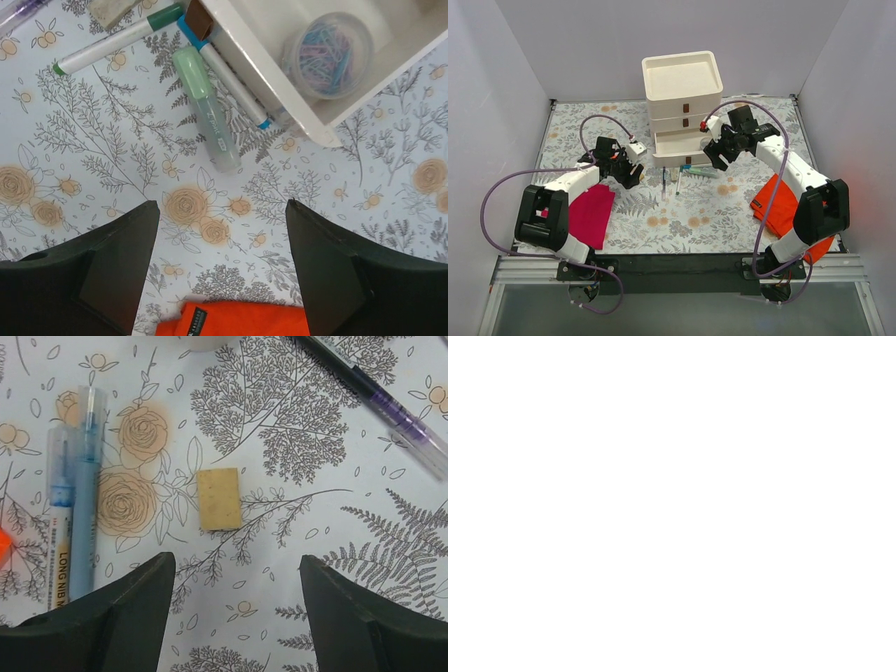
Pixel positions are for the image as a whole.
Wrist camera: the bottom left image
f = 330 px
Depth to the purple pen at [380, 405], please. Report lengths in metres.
0.175m

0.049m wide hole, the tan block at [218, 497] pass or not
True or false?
True

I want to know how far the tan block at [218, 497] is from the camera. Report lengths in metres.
0.174m

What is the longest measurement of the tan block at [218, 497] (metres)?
0.032m

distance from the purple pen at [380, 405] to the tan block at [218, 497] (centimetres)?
10.0cm

